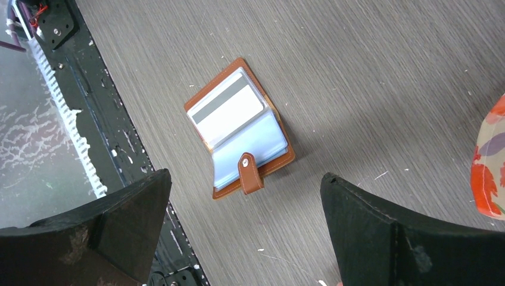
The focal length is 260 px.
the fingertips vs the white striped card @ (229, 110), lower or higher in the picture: lower
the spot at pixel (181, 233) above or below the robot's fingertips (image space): below
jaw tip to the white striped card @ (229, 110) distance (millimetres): 181
